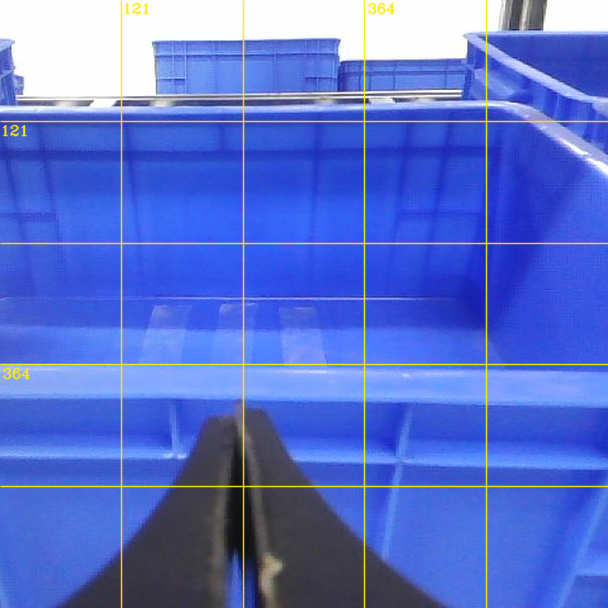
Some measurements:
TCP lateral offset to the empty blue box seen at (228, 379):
Left 0.2 cm.
